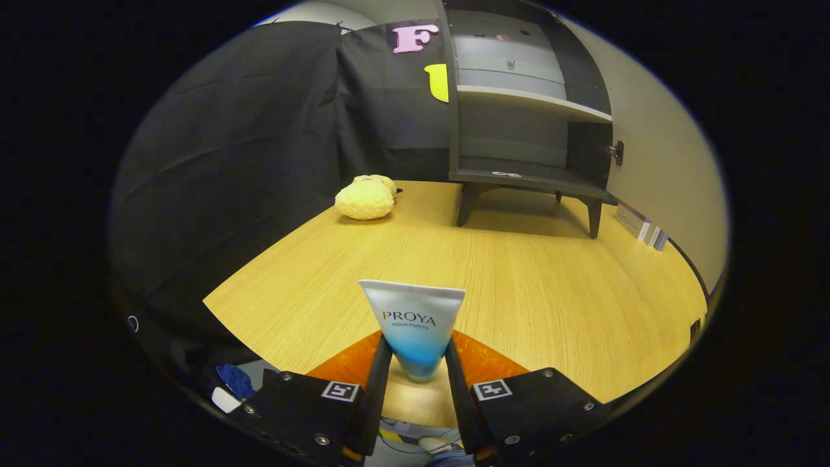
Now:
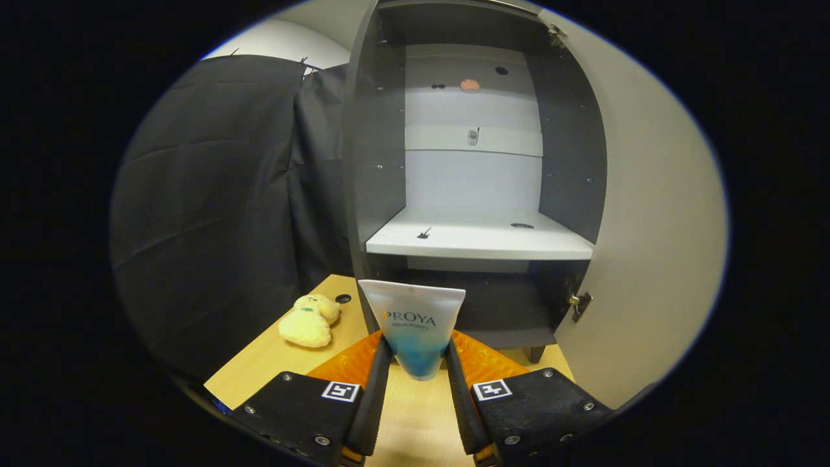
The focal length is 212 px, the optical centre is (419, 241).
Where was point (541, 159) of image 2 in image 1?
[563, 85]
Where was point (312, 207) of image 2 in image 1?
[358, 128]
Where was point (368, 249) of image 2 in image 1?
[459, 92]
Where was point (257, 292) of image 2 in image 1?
[295, 207]
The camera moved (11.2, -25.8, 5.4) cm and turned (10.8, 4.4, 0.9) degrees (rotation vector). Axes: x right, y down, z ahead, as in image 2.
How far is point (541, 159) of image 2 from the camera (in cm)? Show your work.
In image 1: (563, 85)
Lens distortion: too large to triangulate
Depth by eye ≈ 43.5 cm
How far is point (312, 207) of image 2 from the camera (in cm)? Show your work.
In image 1: (358, 128)
Lens distortion: too large to triangulate
Depth by eye ≈ 82.8 cm
